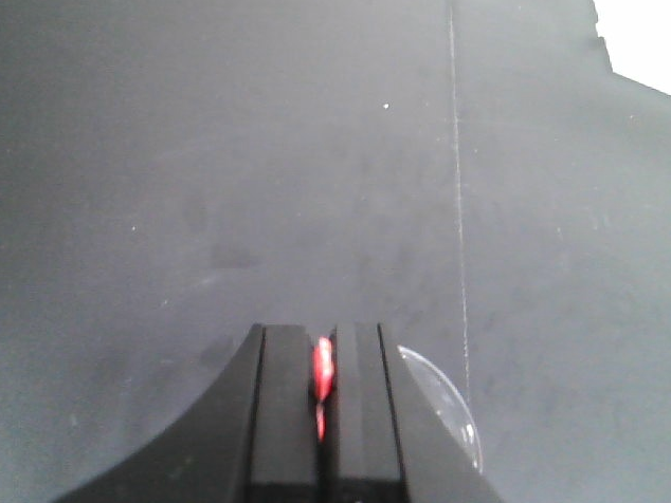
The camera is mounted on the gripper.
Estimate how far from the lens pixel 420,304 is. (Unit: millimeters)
265 mm.
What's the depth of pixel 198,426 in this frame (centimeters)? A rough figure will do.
8 cm.
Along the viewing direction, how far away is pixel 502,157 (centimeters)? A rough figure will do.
34 cm.
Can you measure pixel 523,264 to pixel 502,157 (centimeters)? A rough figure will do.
8 cm.
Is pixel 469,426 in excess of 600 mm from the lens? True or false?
False.
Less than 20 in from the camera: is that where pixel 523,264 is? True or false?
True.
